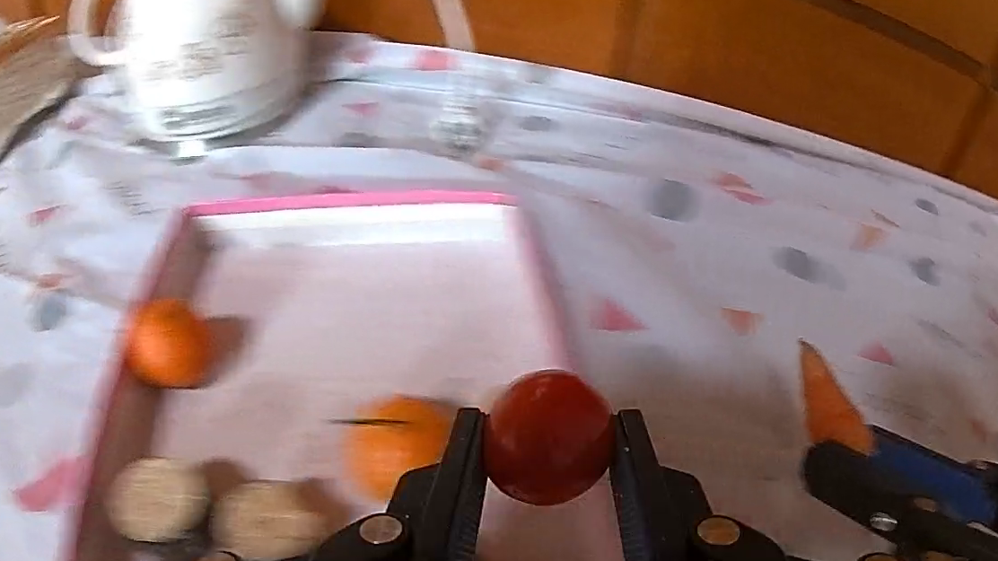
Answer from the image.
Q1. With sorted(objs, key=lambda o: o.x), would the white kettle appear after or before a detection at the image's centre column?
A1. before

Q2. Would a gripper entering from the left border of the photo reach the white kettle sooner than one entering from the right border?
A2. yes

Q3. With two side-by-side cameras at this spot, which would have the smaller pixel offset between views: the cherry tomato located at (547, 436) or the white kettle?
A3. the white kettle

